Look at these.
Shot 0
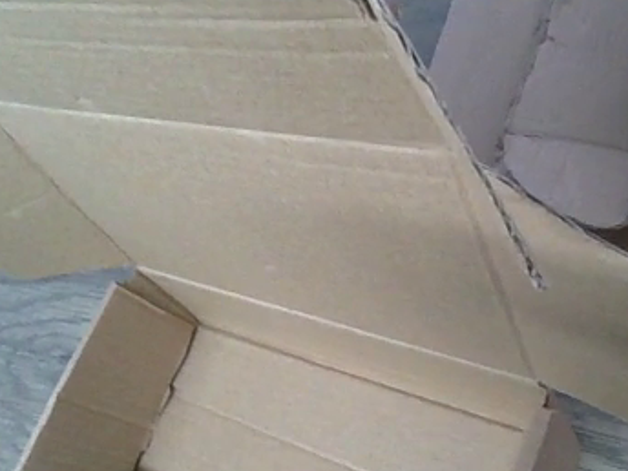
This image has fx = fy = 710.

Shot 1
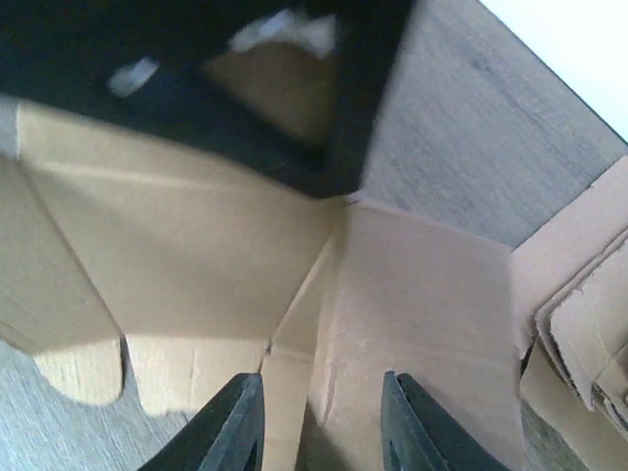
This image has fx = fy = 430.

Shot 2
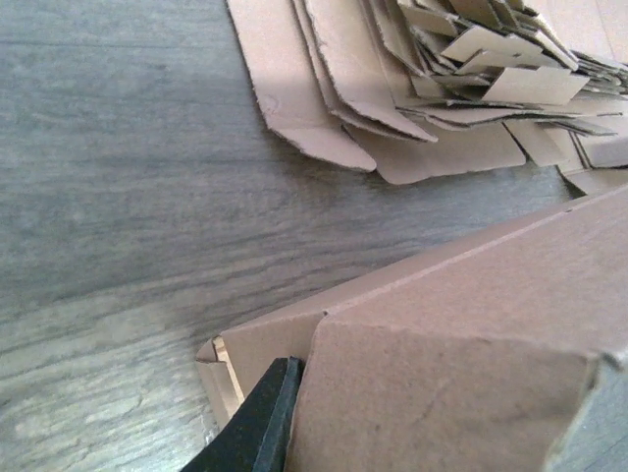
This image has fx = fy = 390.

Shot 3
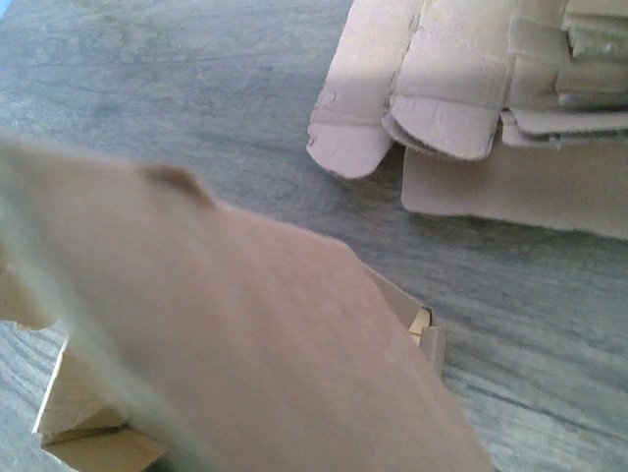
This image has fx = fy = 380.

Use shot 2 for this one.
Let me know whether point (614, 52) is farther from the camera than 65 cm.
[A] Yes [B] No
B
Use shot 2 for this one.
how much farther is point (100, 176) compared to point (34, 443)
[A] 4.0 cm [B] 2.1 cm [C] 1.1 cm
A
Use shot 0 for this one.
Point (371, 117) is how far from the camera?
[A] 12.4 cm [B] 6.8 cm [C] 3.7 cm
A
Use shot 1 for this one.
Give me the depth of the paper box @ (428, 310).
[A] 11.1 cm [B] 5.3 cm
A
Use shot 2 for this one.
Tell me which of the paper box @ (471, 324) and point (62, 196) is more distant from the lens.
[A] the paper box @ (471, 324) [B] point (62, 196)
B
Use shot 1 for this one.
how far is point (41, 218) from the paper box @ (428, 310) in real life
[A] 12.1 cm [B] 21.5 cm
A
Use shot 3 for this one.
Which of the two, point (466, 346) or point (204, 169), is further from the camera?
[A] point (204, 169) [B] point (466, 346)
A
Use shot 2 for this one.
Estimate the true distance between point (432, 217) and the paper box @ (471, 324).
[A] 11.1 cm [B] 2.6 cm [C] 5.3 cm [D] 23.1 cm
D
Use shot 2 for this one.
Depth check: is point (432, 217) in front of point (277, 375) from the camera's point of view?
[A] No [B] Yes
A
